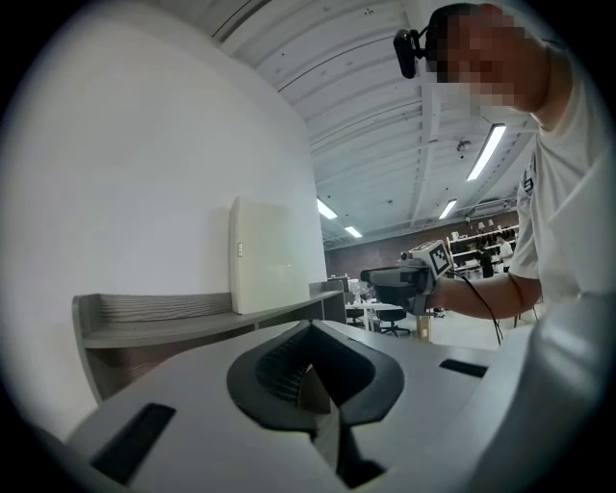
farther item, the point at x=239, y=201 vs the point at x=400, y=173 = point at x=400, y=173
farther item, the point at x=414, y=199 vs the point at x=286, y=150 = point at x=414, y=199
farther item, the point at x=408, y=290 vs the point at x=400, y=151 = point at x=400, y=151
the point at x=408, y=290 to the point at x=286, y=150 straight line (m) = 0.976
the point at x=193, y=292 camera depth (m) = 0.295
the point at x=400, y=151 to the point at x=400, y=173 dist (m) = 0.776
